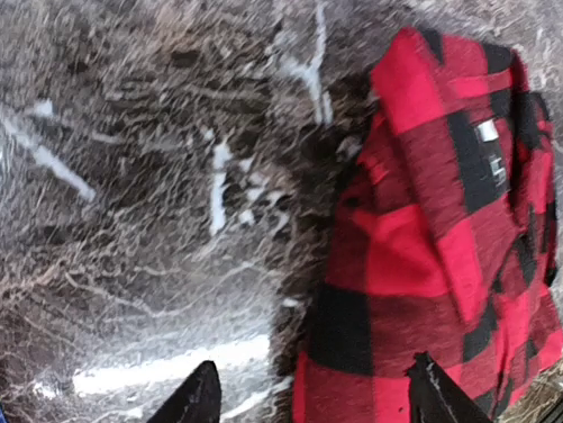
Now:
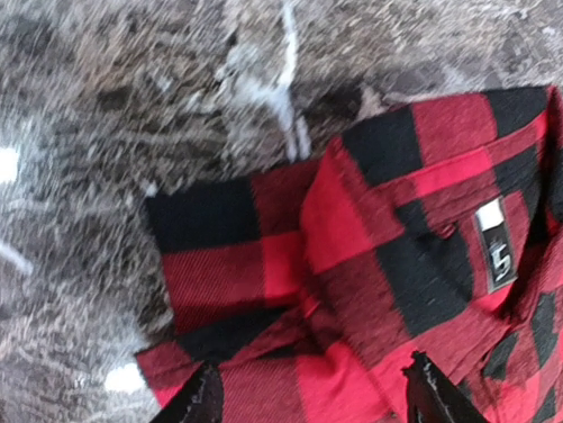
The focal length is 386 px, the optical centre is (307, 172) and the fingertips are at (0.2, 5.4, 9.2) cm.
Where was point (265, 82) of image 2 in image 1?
[301, 62]
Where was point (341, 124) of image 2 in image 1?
[355, 101]
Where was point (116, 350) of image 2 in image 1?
[159, 277]
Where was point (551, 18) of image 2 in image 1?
[520, 37]
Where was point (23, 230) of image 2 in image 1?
[91, 159]
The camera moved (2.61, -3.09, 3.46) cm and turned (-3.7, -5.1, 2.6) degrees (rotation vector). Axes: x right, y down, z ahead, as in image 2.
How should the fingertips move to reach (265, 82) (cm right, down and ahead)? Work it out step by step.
Match in image 1: (301, 62)
Lens distortion: small
With the camera's turn undone = (301, 62) rotated by (3.7, 5.1, -2.6) degrees = (330, 34)
Parallax in x = 330 − 265 = 65 px
Pixels from centre = 330 − 307 = 23 px
Depth = (focal length × move right − pixels from centre × move ahead) ÷ parallax = (386 × 2.61 − 23 × 3.46) ÷ 65 = (1007.46 − 79.58) ÷ 65 = 927.88 ÷ 65 = 14.3 cm
Right of the camera = (x − centre x) × depth ÷ focal length = (265 − 307) × 14.3 ÷ 386 = -1.6 cm
Down from the camera = (y − centre y) × depth ÷ focal length = (82 − 172) × 14.3 ÷ 386 = -3.3 cm
Offset = (right, down, depth) − fingertips = (-1.6, -3.3, 14.3) − (0.2, 5.4, 9.2) = (-1.8, -8.7, 5.1) cm
Would closing now pinch that exact spot? no
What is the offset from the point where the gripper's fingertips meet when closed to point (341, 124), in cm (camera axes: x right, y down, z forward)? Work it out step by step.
Match in image 1: (355, 101)
Lens distortion: small
With the camera's turn undone = (355, 101) rotated by (3.7, 5.1, -2.6) degrees = (387, 71)
Parallax in y = 71 − 124 = -53 px
Pixels from centre = 71 − 172 = -101 px
Depth = (focal length × move down − pixels from centre × move ahead) ÷ parallax = (386 × (-3.09) − (-101) × 3.46) ÷ (-53) = (-1192.74 − (-349.46)) ÷ (-53) = -843.28 ÷ (-53) = 15.9 cm
Right of the camera = (x − centre x) × depth ÷ focal length = (341 − 307) × 15.9 ÷ 386 = 1.4 cm
Down from the camera = (y − centre y) × depth ÷ focal length = (124 − 172) × 15.9 ÷ 386 = -2.0 cm
Offset = (right, down, depth) − fingertips = (1.4, -2.0, 15.9) − (0.2, 5.4, 9.2) = (1.2, -7.4, 6.7) cm
Would closing now pinch that exact spot? no
